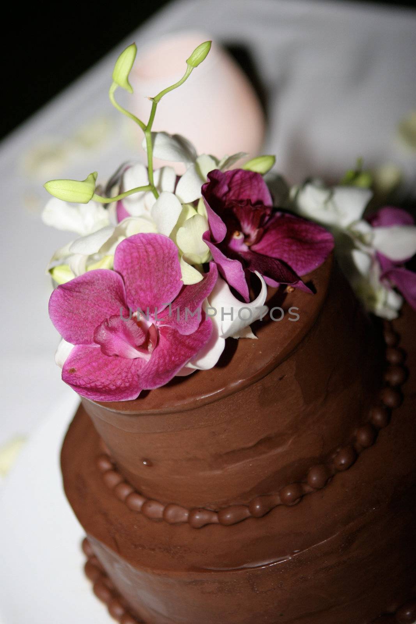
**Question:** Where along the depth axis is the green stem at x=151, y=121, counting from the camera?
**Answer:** Approximately 41.9 cm

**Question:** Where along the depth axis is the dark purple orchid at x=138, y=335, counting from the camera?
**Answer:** Approximately 42.2 cm

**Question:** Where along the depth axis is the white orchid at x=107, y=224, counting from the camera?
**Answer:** Approximately 46.1 cm

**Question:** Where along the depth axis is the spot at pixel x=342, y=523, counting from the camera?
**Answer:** Approximately 46.8 cm

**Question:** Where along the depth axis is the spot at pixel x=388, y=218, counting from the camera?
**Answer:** Approximately 53.4 cm

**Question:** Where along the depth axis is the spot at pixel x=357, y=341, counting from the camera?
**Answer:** Approximately 47.9 cm

